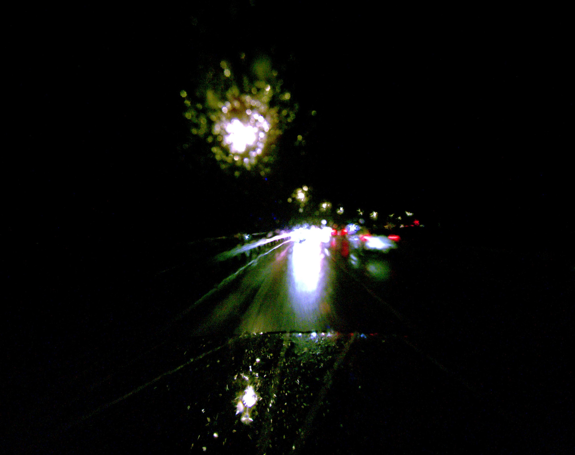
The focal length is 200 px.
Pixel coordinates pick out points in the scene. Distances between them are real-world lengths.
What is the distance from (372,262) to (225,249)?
10307 millimetres

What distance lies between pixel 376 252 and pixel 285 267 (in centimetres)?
416

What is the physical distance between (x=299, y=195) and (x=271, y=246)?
1128 inches

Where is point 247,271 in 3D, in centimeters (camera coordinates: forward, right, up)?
(786, -160, -161)

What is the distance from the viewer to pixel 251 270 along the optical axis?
8064 millimetres

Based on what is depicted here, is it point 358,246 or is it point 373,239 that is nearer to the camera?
point 373,239

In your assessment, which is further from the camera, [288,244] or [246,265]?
[288,244]

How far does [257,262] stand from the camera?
991 centimetres

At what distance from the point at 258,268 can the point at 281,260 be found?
2.39 meters

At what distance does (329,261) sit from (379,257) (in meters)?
2.24

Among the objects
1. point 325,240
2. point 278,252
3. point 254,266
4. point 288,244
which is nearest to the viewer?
point 254,266

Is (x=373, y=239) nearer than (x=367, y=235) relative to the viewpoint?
Yes

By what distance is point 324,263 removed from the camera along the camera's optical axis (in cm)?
927

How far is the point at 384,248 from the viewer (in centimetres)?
903

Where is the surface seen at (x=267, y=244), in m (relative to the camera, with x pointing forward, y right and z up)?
(17.70, -1.88, -1.32)

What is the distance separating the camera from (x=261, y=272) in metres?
7.78

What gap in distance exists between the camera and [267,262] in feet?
32.1

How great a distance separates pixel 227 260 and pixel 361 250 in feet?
21.9

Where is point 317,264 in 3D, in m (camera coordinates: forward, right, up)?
(9.10, 1.28, -1.58)

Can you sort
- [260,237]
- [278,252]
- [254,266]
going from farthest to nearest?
[260,237] > [278,252] > [254,266]

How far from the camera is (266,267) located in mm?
8759

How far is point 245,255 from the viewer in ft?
36.1

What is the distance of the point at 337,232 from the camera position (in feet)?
73.2
